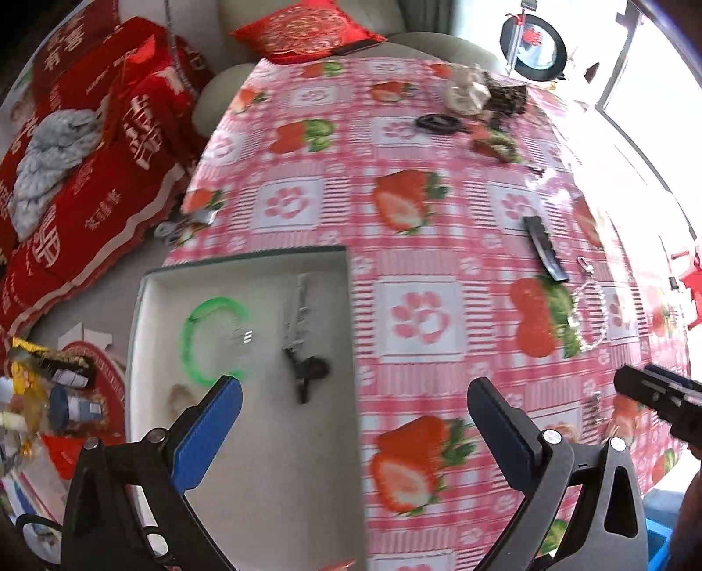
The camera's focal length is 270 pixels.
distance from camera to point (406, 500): 167 mm
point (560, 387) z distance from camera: 183 mm
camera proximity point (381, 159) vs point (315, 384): Point (315, 384)
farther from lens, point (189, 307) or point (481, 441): Point (189, 307)
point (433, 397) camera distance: 193 mm
